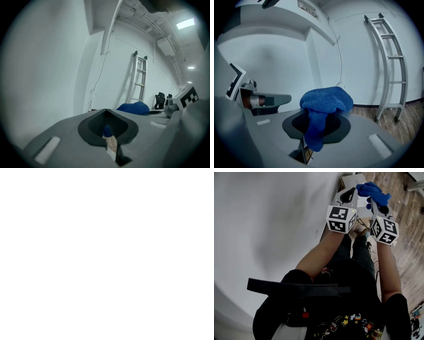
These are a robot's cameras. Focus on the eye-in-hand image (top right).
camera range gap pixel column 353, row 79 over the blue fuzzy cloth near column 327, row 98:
80.7 cm
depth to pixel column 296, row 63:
40.4 cm
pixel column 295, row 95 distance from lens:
39.8 cm
